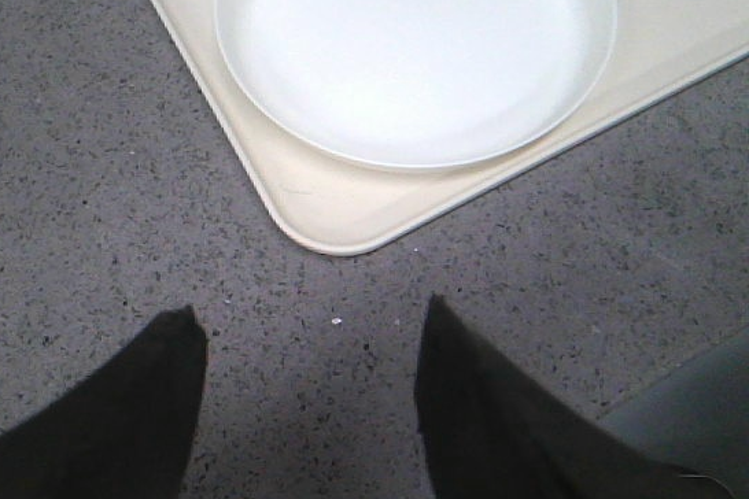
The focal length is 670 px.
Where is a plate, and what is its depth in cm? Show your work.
Position in the image: (412, 39)
Edges: (217, 39), (613, 39)
Size in pixels = 613 - 217 = 396 px
Physical size ≈ 18.0 cm
Distance from the camera = focal length × physical size / size in pixels = 670 × 18.0 / 396 = 30.5 cm
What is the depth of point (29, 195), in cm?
30.3
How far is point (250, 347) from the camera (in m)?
0.266
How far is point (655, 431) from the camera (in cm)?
24.4
